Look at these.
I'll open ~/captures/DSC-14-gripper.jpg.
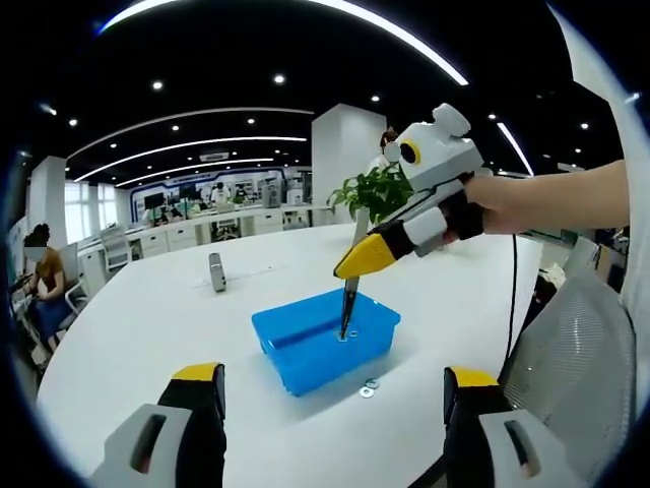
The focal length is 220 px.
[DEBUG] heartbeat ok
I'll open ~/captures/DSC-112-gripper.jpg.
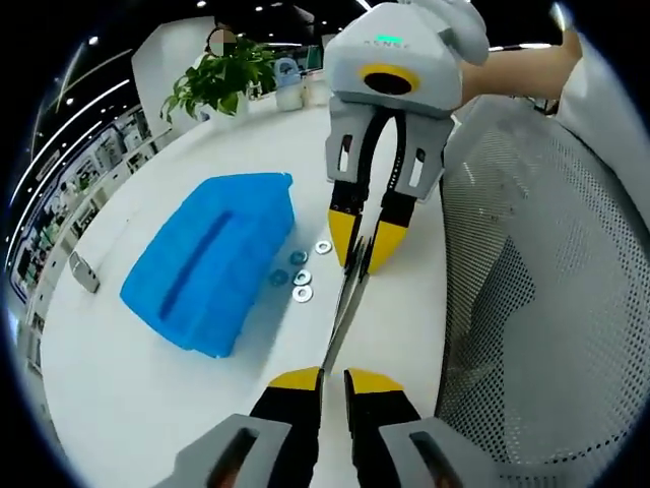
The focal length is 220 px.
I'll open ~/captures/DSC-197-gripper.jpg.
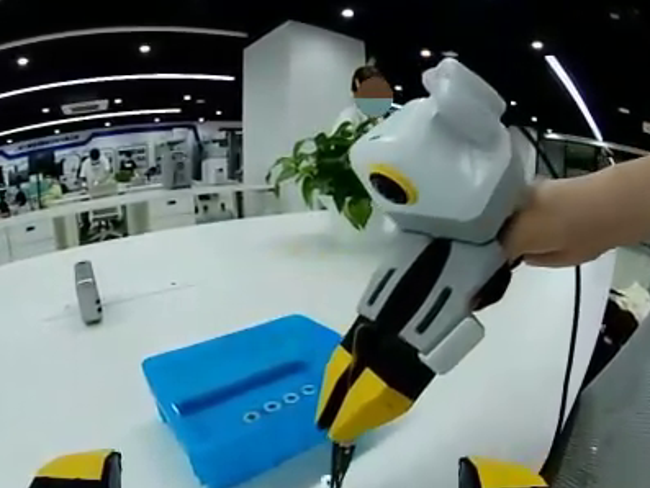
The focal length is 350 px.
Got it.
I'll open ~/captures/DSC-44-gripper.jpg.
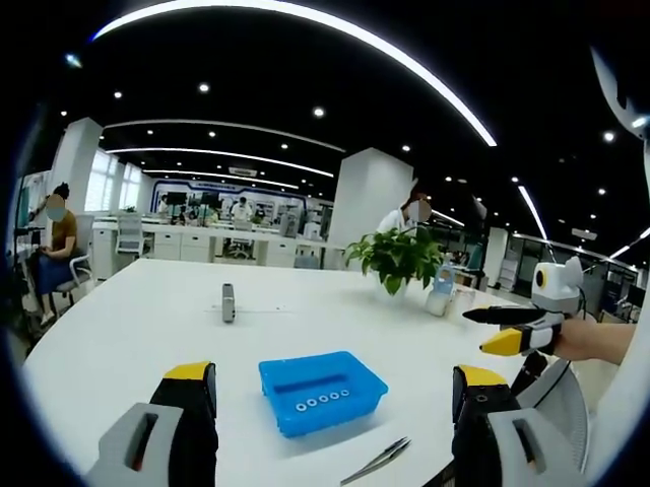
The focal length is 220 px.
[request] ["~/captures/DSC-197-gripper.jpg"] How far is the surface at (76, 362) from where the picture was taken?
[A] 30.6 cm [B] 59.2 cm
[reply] A
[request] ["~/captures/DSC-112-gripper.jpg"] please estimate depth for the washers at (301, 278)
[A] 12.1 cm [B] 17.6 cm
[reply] B
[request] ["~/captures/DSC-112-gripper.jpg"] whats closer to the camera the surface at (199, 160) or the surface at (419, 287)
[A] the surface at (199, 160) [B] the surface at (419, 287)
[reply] B
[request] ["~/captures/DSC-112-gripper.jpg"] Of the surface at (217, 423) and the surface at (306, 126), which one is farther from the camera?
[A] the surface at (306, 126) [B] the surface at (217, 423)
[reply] A
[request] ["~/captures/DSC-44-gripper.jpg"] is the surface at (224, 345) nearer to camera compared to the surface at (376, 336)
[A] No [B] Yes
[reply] B
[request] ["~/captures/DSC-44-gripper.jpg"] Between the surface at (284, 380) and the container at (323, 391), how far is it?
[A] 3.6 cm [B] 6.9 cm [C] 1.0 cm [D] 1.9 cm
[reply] B
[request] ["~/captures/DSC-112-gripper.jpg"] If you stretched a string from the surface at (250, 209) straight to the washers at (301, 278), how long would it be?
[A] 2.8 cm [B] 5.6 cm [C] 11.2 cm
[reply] C
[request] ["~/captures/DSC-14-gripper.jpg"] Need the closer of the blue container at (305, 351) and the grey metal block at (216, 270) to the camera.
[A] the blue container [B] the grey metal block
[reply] A
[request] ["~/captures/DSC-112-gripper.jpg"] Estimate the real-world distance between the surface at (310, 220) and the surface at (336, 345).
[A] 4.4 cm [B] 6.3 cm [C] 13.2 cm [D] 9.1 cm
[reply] C
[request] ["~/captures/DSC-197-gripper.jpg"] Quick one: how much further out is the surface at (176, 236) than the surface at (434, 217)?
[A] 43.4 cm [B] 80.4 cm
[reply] B
